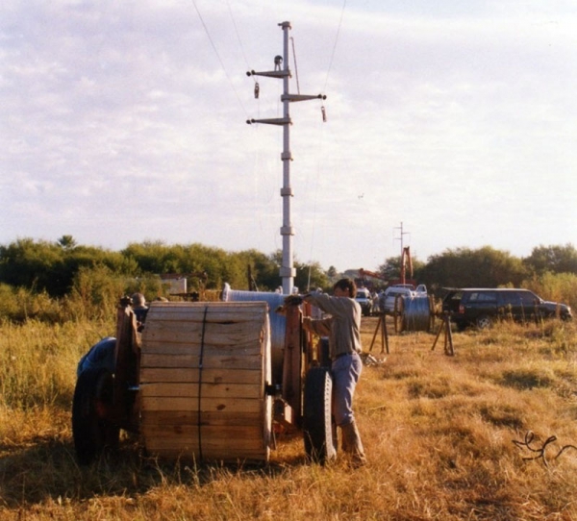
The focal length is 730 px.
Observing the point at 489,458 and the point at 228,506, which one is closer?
the point at 228,506

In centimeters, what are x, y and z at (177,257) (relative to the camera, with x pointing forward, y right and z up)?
(5072, -767, 23)

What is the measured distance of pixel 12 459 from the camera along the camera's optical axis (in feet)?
24.0

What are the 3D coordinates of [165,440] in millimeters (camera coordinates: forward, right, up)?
(6707, -1119, -1646)

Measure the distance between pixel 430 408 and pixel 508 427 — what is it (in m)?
1.36

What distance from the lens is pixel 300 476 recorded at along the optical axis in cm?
654

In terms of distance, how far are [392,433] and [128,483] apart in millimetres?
3173

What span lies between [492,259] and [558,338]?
47119 mm

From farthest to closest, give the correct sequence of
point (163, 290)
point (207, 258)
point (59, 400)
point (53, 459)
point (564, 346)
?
1. point (207, 258)
2. point (163, 290)
3. point (564, 346)
4. point (59, 400)
5. point (53, 459)

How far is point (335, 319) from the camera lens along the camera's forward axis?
7.41 metres

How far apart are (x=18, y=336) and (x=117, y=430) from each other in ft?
23.1

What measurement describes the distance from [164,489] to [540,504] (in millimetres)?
3148

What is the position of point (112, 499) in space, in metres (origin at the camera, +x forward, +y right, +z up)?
(6.10, -1.46, -1.98)

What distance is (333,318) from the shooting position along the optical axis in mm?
7453

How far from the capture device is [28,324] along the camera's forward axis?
1531 centimetres

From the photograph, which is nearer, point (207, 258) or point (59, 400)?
point (59, 400)

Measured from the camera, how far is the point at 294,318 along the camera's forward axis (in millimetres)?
7383

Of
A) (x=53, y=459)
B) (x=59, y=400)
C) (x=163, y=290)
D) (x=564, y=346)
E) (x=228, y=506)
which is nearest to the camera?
(x=228, y=506)

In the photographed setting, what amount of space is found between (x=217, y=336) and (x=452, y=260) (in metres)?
63.6

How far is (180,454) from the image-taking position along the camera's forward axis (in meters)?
6.71

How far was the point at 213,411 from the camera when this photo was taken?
6559 mm

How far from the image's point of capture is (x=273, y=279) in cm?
6203

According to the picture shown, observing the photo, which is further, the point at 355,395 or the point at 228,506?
the point at 355,395
